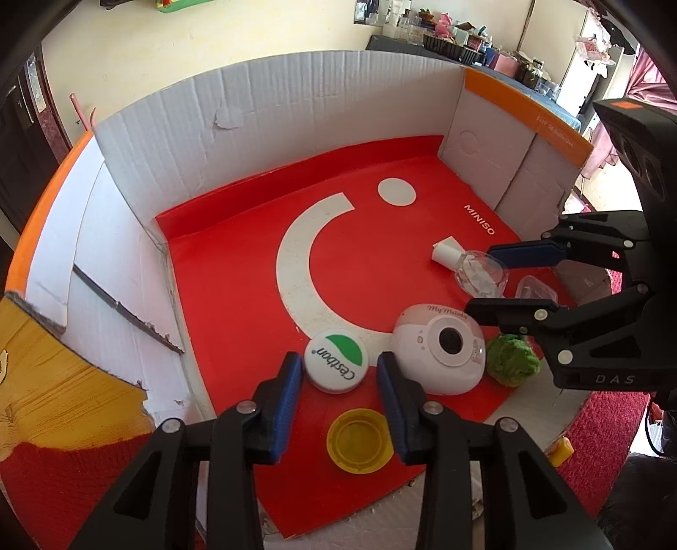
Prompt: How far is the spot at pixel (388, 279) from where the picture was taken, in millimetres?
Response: The depth is 158 millimetres.

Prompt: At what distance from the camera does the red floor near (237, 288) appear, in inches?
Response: It's about 5.8 inches away.

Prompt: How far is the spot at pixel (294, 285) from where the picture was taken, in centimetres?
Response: I'd estimate 15.1 centimetres.

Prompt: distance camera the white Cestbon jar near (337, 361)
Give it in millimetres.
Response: It's roughly 118 millimetres from the lens.

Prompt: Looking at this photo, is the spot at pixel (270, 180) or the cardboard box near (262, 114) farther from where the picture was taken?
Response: It would be the spot at pixel (270, 180).

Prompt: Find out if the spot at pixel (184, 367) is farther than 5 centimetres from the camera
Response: Yes.

